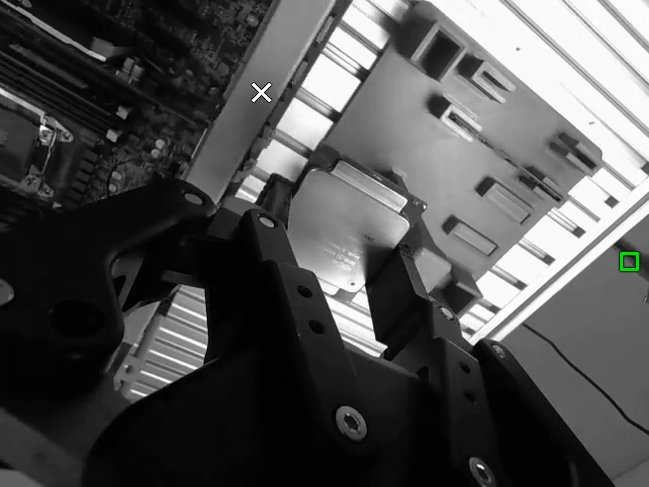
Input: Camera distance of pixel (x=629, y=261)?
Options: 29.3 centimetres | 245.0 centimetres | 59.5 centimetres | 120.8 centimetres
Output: 59.5 centimetres
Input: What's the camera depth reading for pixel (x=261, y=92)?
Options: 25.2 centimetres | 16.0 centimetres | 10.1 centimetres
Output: 16.0 centimetres
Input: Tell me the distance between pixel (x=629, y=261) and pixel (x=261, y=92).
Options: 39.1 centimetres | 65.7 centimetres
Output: 65.7 centimetres
